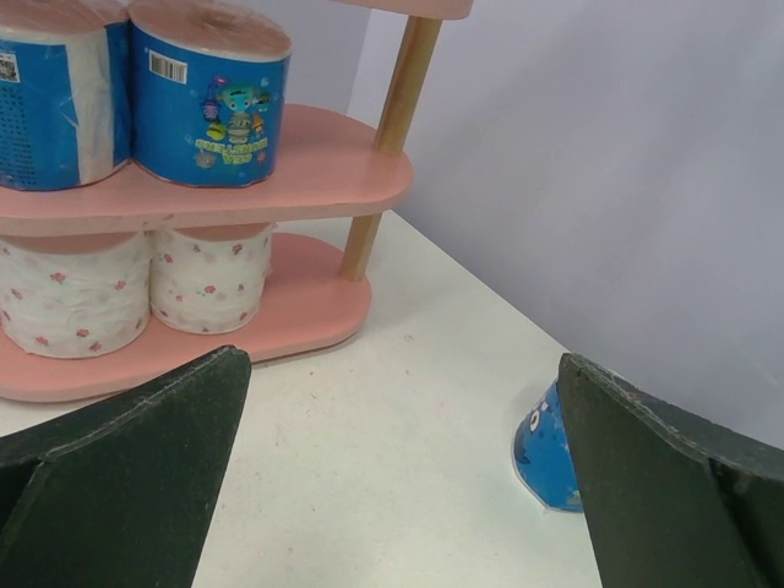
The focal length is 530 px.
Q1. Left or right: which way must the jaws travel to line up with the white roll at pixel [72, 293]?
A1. left

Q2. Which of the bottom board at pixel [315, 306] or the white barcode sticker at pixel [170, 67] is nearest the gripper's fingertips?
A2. white barcode sticker

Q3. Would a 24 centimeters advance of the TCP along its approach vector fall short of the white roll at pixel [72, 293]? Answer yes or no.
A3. no

